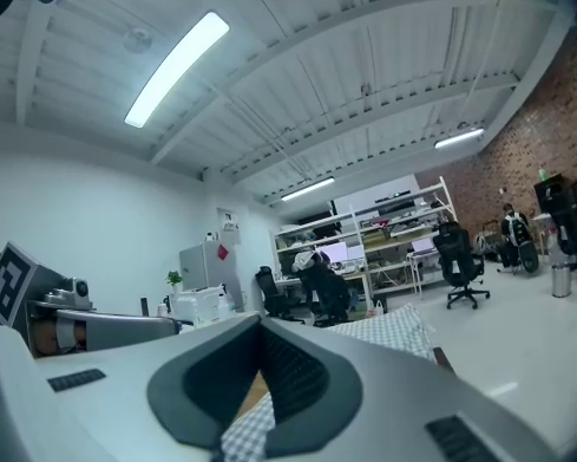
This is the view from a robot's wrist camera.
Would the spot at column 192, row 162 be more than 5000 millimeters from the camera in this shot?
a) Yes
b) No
b
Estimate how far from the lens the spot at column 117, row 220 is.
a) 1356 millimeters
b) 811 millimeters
a
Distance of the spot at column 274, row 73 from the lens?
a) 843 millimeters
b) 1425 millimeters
b
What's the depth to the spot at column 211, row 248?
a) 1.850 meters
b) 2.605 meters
a
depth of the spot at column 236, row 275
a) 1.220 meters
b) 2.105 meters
b
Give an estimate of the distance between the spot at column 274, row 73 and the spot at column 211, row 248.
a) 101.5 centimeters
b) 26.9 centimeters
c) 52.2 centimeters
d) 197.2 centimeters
d
